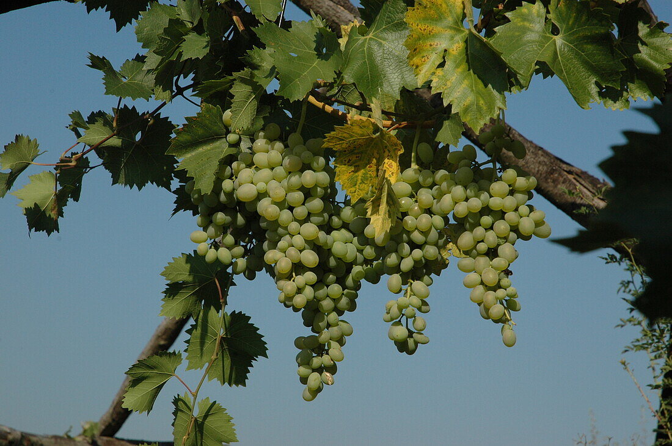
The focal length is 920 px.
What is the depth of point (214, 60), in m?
1.04
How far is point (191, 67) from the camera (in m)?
1.08
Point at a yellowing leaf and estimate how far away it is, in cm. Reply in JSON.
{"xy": [363, 155], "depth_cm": 93.5}
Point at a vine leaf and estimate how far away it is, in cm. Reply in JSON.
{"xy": [133, 149], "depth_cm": 120.1}
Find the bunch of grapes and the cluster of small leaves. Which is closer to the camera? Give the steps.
Bunch of grapes: at (349, 248), depth: about 96.5 cm
Cluster of small leaves: at (201, 351), depth: about 110.6 cm
Comparison: 96.5 < 110.6
Closer: bunch of grapes
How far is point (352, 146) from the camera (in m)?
0.93
